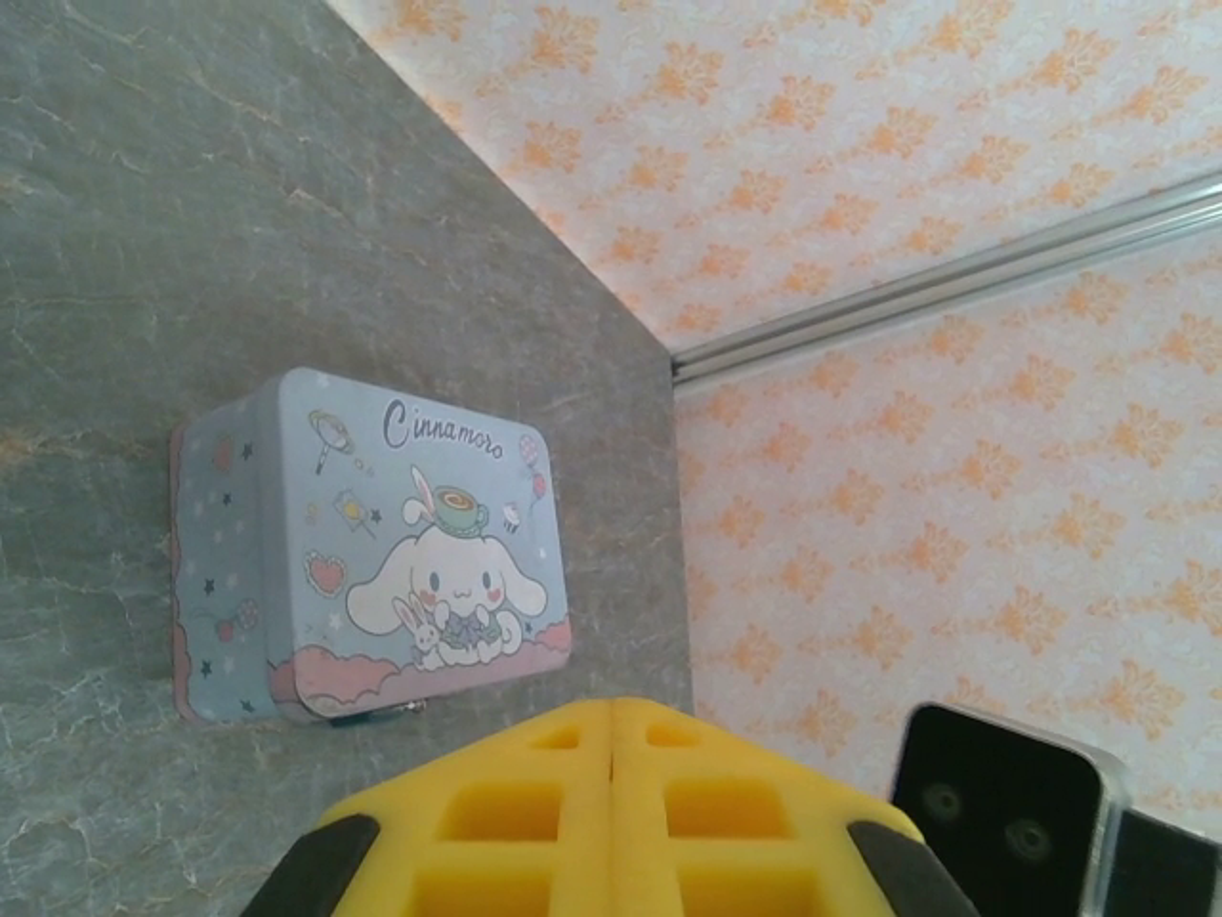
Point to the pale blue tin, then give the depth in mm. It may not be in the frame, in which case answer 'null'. (x=373, y=543), 293 mm
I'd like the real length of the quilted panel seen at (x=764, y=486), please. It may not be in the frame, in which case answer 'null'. null
